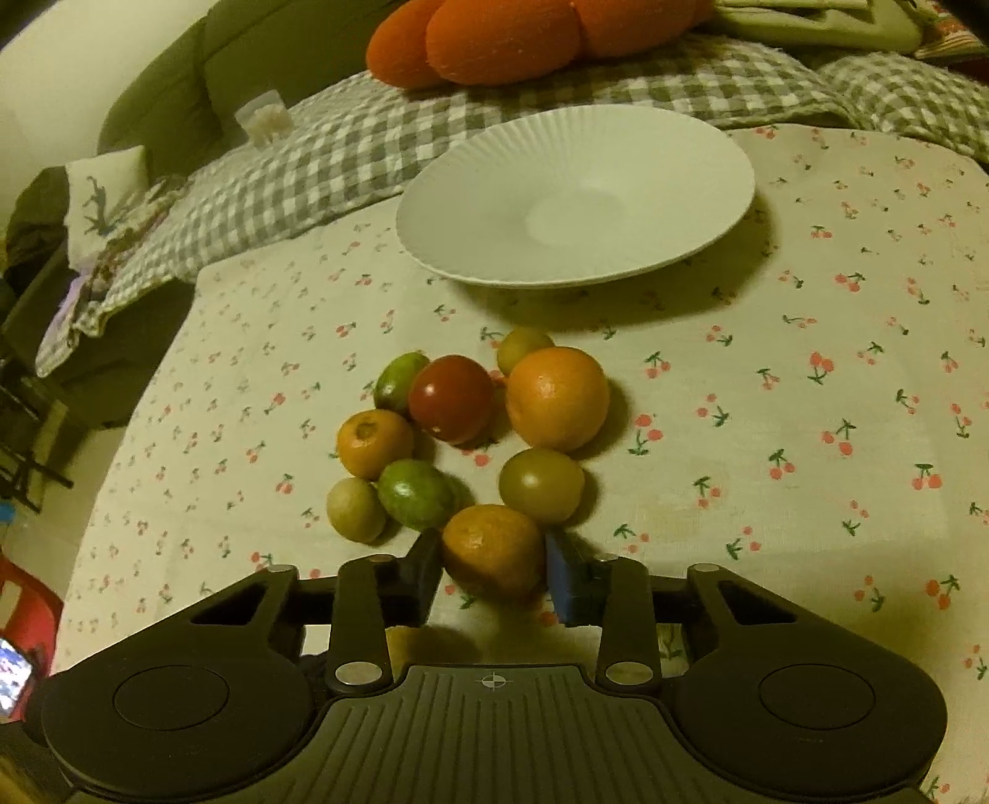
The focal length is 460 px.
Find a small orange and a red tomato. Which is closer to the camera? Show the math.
Small orange: at (492, 551), depth ≈ 14.8 cm
Red tomato: at (451, 399), depth ≈ 19.1 cm
Comparison: 14.8 < 19.1
Closer to the camera: small orange
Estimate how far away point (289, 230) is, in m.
0.404
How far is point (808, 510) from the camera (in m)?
0.138
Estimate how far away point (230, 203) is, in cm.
42.1
